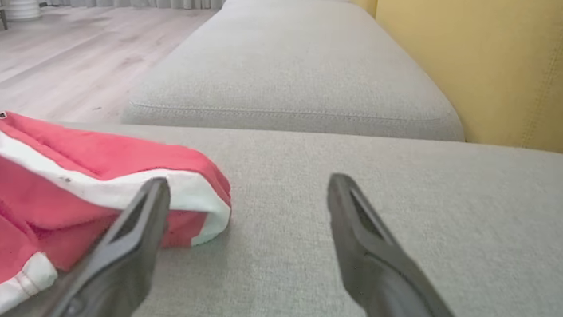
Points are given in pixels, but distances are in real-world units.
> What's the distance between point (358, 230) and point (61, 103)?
Roughly 1.65 metres.
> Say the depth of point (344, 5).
Roughly 1.40 metres.
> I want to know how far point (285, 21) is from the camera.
Roughly 1.02 metres.
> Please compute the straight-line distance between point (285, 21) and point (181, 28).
Roughly 1.99 metres.
